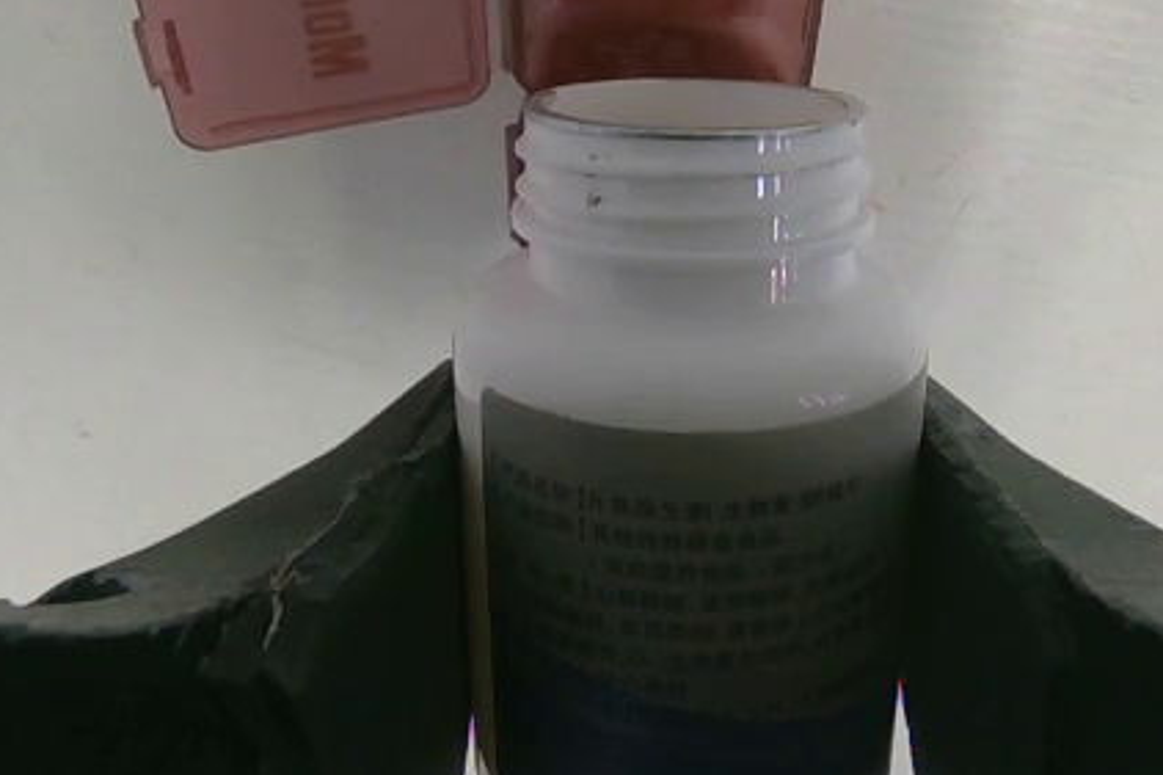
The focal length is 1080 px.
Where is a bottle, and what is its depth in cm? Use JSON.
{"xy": [693, 373], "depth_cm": 9.7}
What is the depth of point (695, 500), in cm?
9.7
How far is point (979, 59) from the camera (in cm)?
16.0
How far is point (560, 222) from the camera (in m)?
0.103
